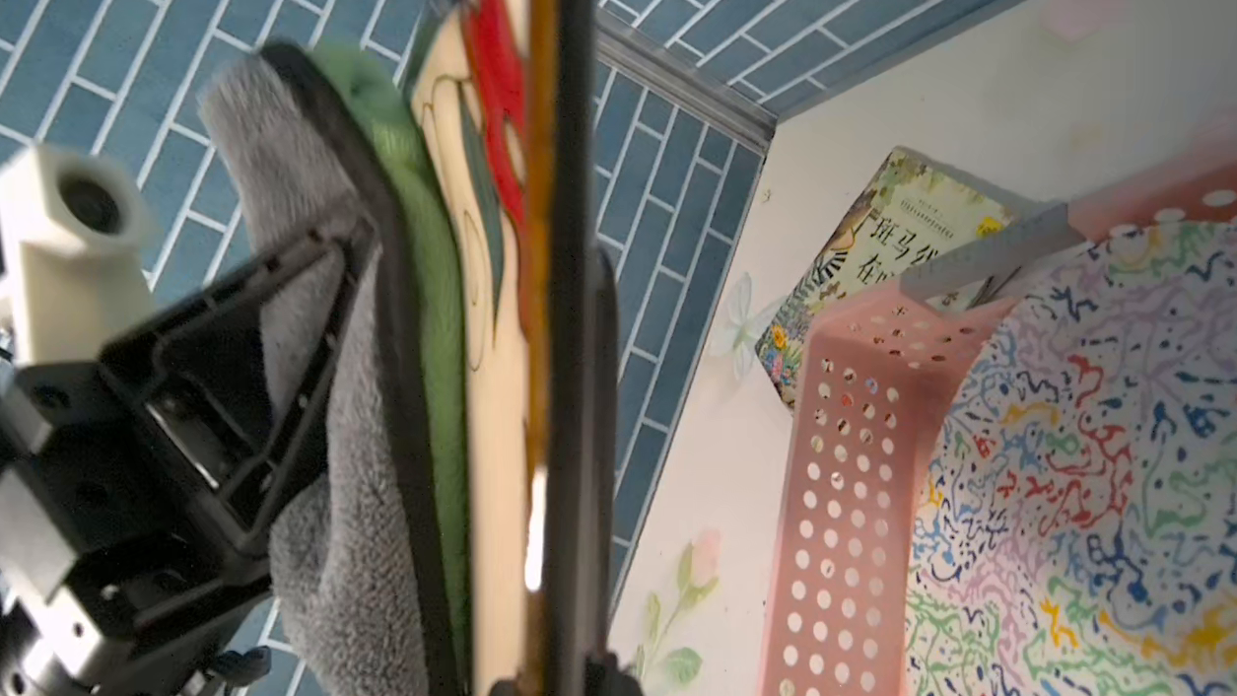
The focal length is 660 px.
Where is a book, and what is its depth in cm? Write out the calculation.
Position in the image: (919, 211)
Endpoints: (757, 353), (961, 177)
Size in pixels = sqrt((961 - 757)^2 + (353 - 177)^2) = 269 px
True size: about 19.9 cm
Distance from the camera = focal length * true size / size in pixels = 660 * 19.9 / 269 = 48.8 cm
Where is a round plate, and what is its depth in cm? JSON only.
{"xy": [1195, 596], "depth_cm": 19.2}
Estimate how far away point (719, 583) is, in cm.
51.4
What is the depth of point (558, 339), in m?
0.064
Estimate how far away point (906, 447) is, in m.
0.375
